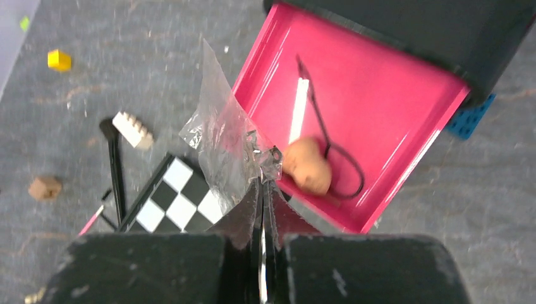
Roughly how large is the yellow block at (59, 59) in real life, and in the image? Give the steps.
Actual size ≈ 3.8 cm
Edge pixels: (59, 50), (59, 71)
Apparent size = 71 - 50 = 21 px
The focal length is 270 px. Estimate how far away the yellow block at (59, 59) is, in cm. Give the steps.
Distance = focal length * actual size / apparent size = 270 * 3.8 / 21 = 48.9 cm
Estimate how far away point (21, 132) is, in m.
0.532
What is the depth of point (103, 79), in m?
0.497
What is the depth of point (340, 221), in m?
0.231
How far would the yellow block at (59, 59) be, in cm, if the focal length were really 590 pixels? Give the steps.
Distance = focal length * actual size / apparent size = 590 * 3.8 / 21 = 106.8 cm
